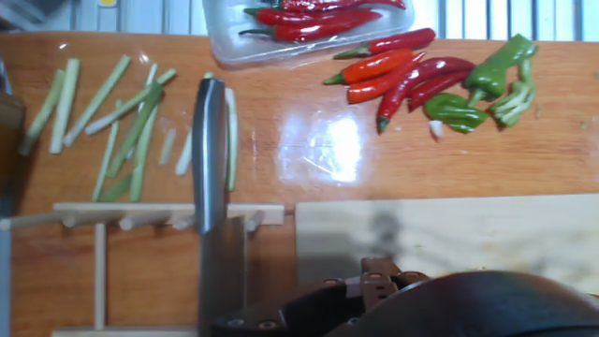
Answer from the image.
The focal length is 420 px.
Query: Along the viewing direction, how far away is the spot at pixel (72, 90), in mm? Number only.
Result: 406
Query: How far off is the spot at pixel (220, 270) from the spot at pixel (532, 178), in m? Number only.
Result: 0.307
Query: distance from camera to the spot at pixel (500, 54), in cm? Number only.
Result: 40.9
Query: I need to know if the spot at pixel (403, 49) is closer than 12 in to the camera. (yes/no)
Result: no
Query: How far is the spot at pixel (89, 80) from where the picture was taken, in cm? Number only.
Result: 41.1
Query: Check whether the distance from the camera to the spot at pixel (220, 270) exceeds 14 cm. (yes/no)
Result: yes
